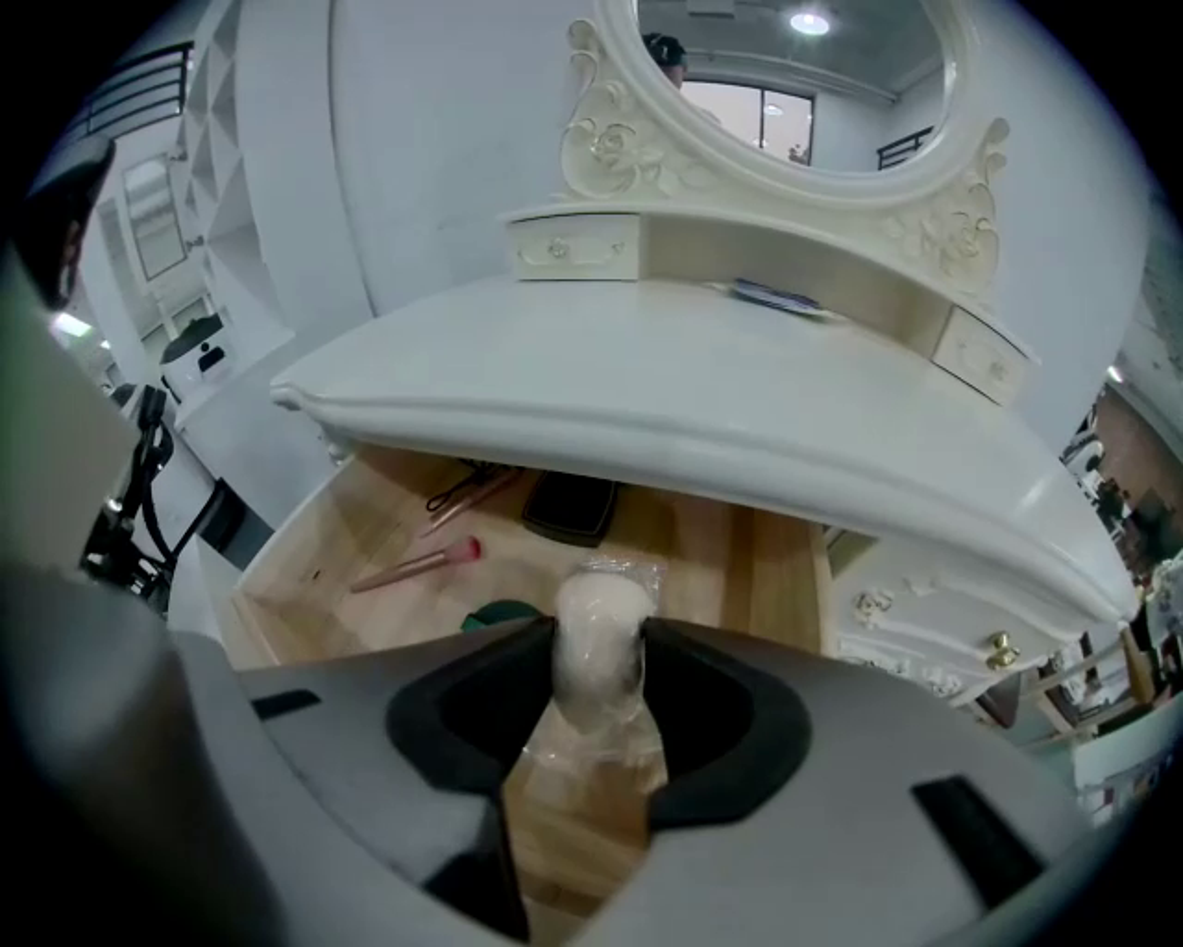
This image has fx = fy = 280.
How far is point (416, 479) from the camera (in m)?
0.234
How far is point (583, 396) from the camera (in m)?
0.102
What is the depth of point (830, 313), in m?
0.244
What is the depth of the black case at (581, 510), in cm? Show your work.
Physical size ≈ 7.1 cm
Opposite edges: (527, 500), (612, 517)
Size in the image = sqrt((612 - 527)^2 + (517 - 500)^2) = 87 px
Distance = focal length * physical size / size in the image = 280 * 7.1 / 87 = 22.9 cm
